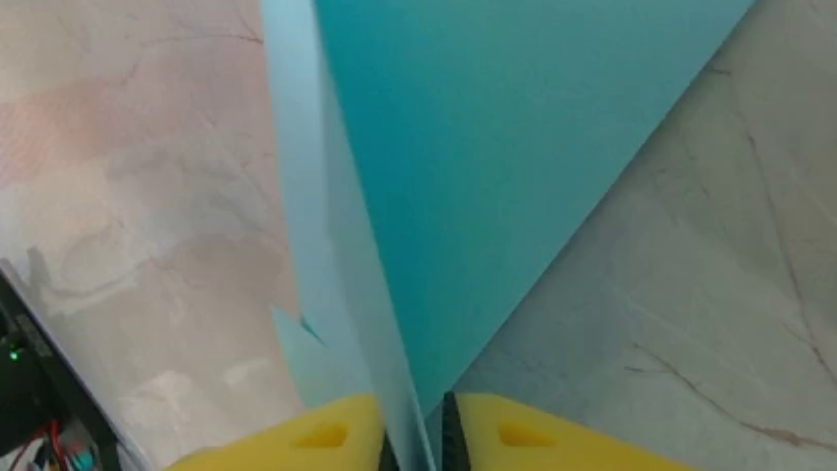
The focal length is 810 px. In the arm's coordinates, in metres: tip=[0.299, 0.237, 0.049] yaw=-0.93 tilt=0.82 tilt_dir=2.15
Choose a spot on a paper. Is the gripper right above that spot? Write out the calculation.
Paper: at (481, 150)
Going straight down, the gripper lands at: (625, 288)
Offset right in the image ≈ -0.012 m
Offset up in the image ≈ 0.024 m
Image right, in the arm's axes = (cos(yaw), sin(yaw)) = (cos(-0.93), sin(-0.93)) = (0.598, -0.802)
Image up, in the arm's axes = (-sin(yaw), cos(yaw)) = (0.802, 0.598)
Move = offset right × image right + offset up × image up = -0.012 × (0.598, -0.802) + 0.024 × (0.802, 0.598) = (0.012, 0.024) m
New position = tip + move = (0.299, 0.237) + (0.012, 0.024) = (0.311, 0.261) m
Length of the move = √(0.012² + 0.024²) = 0.027 m
Lined up (within 0.02 m)? 0.027 ≥ 0.02, so no
